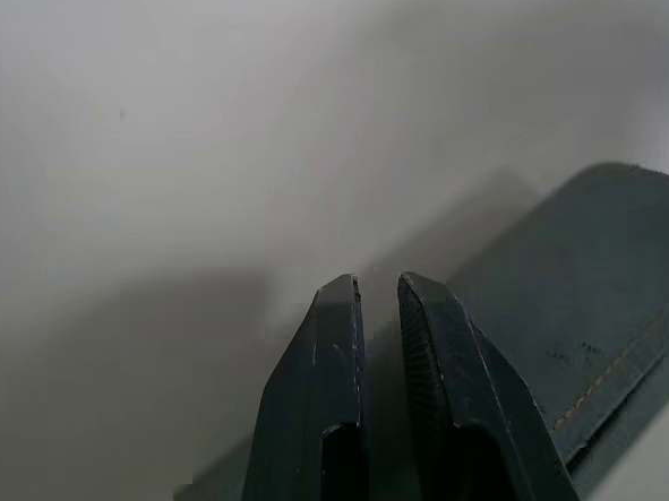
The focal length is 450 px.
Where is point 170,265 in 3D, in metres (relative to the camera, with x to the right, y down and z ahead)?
(-0.046, 0.004, 0.127)

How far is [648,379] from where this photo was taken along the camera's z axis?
9.2cm

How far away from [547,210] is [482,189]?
3.0cm

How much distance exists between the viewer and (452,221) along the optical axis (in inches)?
5.97

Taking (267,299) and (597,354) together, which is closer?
(597,354)

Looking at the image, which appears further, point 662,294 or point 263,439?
point 662,294

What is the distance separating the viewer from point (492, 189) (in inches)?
6.26

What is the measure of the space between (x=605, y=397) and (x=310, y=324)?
62 millimetres

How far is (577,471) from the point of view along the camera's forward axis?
84mm

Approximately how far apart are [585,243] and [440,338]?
2.63 inches

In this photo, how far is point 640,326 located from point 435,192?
7.5cm

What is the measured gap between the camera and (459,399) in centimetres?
6.1

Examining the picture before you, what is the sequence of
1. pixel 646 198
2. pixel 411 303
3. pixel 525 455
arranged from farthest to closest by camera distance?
pixel 646 198 > pixel 411 303 > pixel 525 455

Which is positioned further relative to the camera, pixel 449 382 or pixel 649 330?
pixel 649 330

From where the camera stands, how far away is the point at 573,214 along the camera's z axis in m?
0.124

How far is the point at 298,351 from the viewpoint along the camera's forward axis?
0.236 feet

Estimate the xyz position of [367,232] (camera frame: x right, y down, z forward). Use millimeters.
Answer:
(10, -6, 144)

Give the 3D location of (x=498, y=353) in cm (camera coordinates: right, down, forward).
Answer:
(2.6, 1.6, 7.0)

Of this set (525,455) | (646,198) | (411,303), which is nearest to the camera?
(525,455)

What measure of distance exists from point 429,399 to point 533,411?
0.014m

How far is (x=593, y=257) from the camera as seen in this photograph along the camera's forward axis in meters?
0.111

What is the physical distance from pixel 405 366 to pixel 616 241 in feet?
0.229

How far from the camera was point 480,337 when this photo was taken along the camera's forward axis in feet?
0.236
